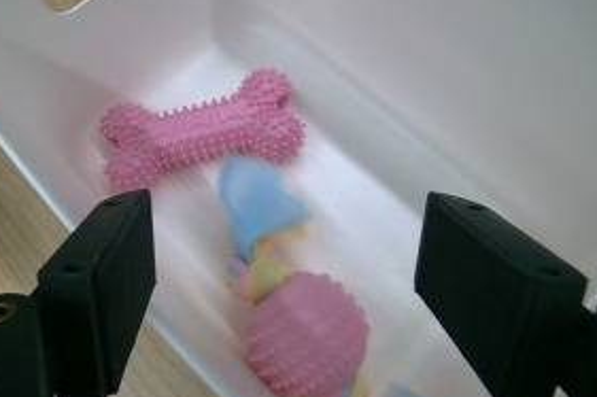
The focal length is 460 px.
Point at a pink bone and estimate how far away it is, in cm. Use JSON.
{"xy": [198, 130], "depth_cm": 26.1}
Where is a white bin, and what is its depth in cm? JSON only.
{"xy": [540, 81], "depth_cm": 19.3}
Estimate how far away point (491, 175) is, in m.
0.25
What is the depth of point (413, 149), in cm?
27.2
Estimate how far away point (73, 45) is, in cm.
24.0
